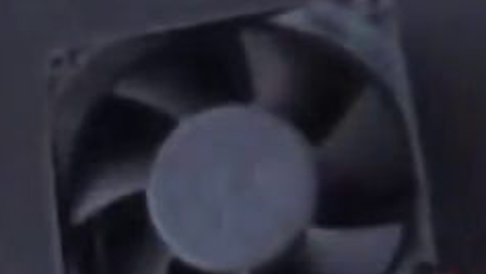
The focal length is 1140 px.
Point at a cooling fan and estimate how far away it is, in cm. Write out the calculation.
Location: (241, 192)
Edges: (57, 217), (423, 162)
Size in pixels = sqrt((423 - 57)^2 + (217 - 162)^2) = 370 px
Real size: about 9.2 cm
Distance from the camera = focal length * real size / size in pixels = 1140 * 9.2 / 370 = 28.3 cm
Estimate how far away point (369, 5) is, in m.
0.28
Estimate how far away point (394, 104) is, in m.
0.28
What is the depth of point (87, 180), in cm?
27.8
